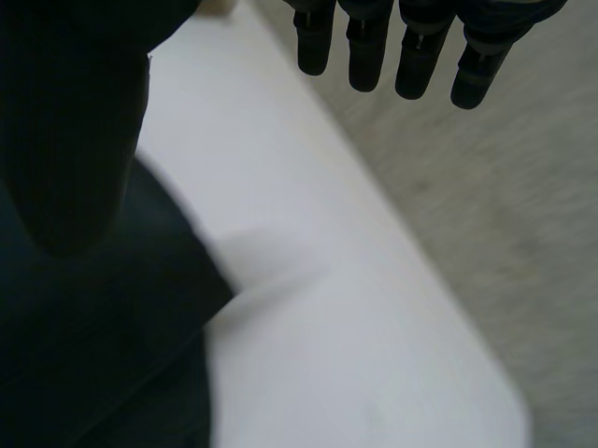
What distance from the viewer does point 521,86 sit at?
57.8 centimetres

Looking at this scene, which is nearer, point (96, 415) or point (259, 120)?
point (96, 415)

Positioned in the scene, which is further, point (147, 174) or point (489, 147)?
point (489, 147)

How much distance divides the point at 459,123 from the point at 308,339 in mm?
477

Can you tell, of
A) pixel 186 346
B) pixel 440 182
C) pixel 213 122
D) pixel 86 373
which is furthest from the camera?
pixel 440 182

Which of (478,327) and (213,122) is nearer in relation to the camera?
(213,122)

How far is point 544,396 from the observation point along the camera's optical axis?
2.088ft

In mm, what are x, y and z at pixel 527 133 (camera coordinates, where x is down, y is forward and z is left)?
(-141, 585, -371)

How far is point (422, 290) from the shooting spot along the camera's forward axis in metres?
0.618

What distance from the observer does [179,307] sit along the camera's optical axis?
28.2 centimetres

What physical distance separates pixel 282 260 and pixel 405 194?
0.388 metres

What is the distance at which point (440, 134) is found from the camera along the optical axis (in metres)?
0.659

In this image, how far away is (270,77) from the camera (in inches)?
26.50

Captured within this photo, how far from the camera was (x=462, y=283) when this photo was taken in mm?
682

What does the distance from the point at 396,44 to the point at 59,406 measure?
0.711 metres

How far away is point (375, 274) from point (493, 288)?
0.269 meters

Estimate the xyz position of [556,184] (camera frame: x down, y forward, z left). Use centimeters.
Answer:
(-5.8, 57.5, -41.1)

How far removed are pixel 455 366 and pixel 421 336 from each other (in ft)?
0.264

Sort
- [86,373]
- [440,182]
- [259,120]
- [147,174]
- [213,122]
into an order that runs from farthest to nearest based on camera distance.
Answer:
[440,182] > [259,120] > [213,122] > [147,174] > [86,373]

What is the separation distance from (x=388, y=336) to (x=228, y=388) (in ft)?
0.828

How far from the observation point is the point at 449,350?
56.9 centimetres

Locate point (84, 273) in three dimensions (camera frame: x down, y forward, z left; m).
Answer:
(0.038, 0.259, 0.149)

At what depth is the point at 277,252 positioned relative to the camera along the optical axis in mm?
418
